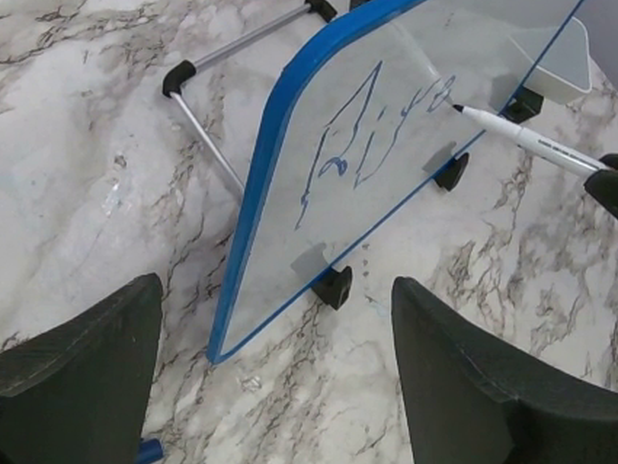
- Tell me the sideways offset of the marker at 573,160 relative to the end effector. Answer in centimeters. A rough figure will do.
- Maybe 14 cm right.
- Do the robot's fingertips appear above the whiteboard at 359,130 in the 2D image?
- No.
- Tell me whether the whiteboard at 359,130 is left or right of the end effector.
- It's right for the whiteboard at 359,130.
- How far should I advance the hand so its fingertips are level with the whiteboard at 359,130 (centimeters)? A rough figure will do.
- 7 cm in the pointing direction.
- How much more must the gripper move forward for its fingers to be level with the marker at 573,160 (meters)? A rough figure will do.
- The marker at 573,160: 0.11 m.
